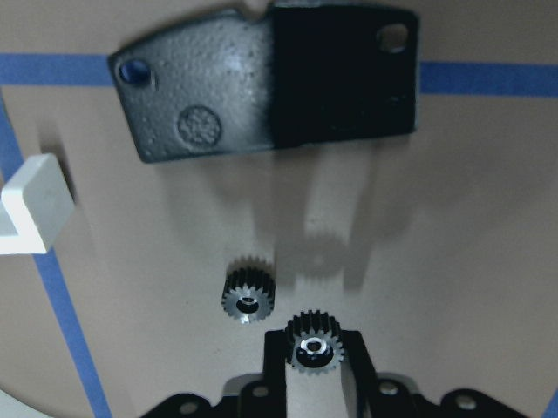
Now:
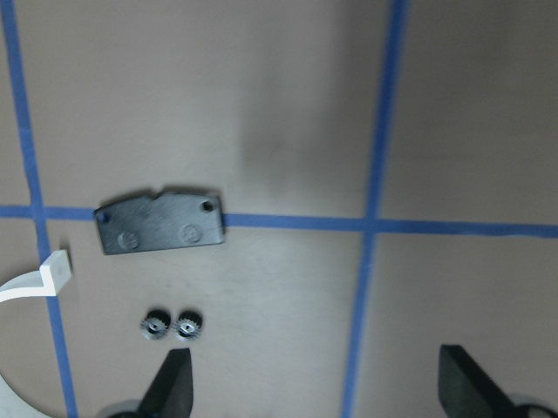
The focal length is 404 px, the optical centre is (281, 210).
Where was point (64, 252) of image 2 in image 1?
[50, 158]
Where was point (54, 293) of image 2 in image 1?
[42, 247]
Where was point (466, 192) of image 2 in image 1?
out of view
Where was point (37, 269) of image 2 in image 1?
[2, 196]
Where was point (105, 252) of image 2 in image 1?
[144, 158]
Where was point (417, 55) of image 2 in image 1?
out of view
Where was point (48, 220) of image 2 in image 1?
[6, 88]
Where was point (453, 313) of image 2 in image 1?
out of view
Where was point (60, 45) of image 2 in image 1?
out of view
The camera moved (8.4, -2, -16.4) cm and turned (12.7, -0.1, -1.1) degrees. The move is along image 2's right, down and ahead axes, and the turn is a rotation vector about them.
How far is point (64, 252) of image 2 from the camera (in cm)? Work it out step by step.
Match in image 1: (50, 158)
Lens distortion: small
With the camera's turn undone = (50, 158) rotated by (-12.7, 0.1, 1.1) degrees = (52, 244)
Parallax in x = 52 - 64 = -12 px
Pixels from centre = 52 - 281 = -229 px
Depth = (focal length * move right - pixels from centre * move ahead) / parallax = (404 * 8.4 - (-229) * (-16.4)) / (-12) = (3393.6 - 3755.6) / (-12) = -362 / (-12) = 30.2 cm
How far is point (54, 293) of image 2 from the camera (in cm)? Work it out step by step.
Match in image 1: (42, 247)
Lens distortion: small
With the camera's turn undone = (42, 247) rotated by (-12.7, 0.1, 1.1) degrees = (31, 336)
Parallax in y = 336 - 293 = 43 px
Pixels from centre = 336 - 210 = 126 px
Depth = (focal length * move down - pixels from centre * move ahead) / parallax = (404 * (-2) - 126 * (-16.4)) / 43 = (-808 - (-2066.4)) / 43 = 1258.4 / 43 = 29.3 cm
